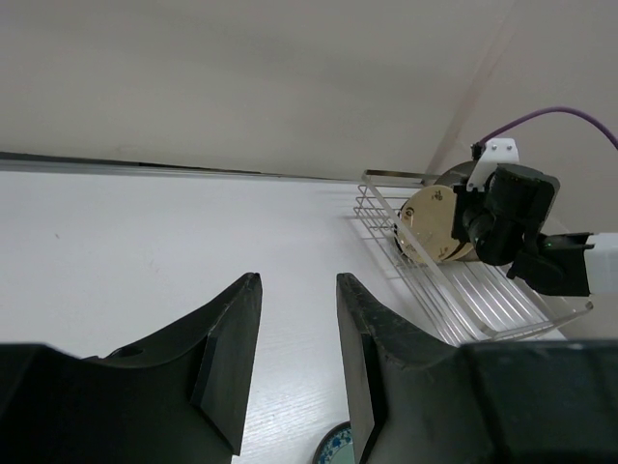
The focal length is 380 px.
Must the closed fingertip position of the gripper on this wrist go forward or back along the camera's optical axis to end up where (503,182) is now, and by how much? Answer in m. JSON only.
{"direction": "forward", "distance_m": 0.292}

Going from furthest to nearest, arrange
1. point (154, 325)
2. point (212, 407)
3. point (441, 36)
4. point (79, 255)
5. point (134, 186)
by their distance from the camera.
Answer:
point (441, 36)
point (134, 186)
point (79, 255)
point (154, 325)
point (212, 407)

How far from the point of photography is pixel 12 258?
0.480 metres

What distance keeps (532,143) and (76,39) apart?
910 mm

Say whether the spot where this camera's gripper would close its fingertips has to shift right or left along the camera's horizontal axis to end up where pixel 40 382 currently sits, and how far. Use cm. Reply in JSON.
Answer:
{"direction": "left", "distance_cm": 1.9}

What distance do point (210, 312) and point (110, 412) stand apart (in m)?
0.055

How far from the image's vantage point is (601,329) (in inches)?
29.55

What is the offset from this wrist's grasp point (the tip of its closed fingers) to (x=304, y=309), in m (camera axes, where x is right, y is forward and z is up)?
(-0.005, 0.431, -0.095)

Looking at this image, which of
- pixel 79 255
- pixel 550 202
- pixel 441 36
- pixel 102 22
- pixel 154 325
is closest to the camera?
pixel 550 202

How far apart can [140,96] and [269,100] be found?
0.238 meters

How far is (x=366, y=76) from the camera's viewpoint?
0.803 meters

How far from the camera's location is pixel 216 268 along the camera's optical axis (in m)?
0.583

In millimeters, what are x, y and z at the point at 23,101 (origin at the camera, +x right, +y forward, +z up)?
(-452, 586, 212)

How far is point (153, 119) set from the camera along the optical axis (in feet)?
2.244

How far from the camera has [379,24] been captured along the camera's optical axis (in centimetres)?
73.6

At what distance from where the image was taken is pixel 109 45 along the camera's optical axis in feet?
1.903

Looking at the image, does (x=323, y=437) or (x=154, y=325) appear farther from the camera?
(x=154, y=325)

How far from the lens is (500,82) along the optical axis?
898 millimetres

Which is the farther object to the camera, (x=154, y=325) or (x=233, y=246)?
(x=233, y=246)

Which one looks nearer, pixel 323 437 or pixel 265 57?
pixel 323 437

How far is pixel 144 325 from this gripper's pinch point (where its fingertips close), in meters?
0.393

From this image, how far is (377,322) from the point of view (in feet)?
0.302

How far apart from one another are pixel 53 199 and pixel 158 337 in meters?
0.620

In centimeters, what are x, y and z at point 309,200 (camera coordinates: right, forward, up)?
(-0.5, 81.7, 7.9)

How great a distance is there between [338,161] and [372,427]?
899 mm

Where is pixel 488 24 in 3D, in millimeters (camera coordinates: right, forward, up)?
(394, 835, 475)

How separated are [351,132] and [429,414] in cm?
89.0
